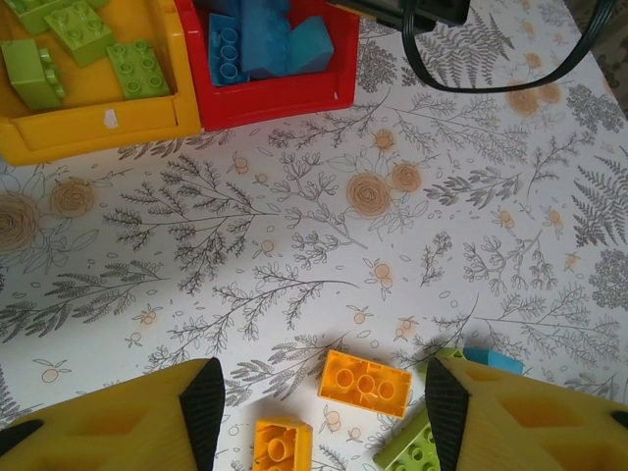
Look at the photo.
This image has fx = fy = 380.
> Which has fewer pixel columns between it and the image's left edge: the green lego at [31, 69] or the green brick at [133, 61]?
the green lego
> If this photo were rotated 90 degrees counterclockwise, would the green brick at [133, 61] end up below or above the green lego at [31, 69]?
above
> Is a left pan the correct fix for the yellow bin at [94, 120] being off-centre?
yes
